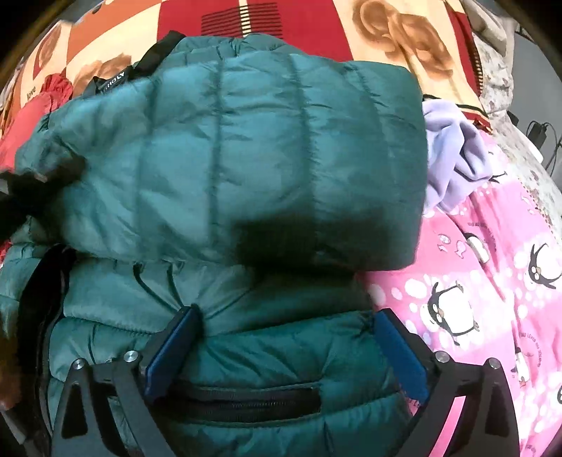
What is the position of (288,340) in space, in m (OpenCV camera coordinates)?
(0.003, 0.042, 0.095)

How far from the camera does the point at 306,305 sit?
10.5cm

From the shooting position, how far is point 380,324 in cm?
9.4

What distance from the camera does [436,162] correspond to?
0.18 metres

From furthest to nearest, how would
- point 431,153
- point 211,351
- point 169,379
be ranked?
point 431,153
point 211,351
point 169,379

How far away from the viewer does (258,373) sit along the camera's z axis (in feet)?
0.28

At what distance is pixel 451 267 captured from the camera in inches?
5.97

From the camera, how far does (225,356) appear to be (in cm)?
8.9

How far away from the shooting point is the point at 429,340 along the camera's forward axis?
0.373 ft

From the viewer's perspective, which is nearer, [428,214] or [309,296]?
[309,296]

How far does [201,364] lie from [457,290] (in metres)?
0.19

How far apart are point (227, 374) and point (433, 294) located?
0.15 m

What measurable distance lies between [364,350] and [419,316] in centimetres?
6.5

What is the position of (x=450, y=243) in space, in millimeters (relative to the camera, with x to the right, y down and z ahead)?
(168, -6, 170)

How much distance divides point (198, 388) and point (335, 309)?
0.254 feet

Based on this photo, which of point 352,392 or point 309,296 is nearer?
point 352,392

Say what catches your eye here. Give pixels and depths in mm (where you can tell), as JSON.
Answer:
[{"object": "zipped pocket", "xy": [246, 405], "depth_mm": 73}, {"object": "dark green quilted puffer jacket", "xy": [246, 141]}, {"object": "pink penguin blanket", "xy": [492, 282]}, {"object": "lilac cloth", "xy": [452, 154], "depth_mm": 159}]

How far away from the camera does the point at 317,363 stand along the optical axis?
87 millimetres
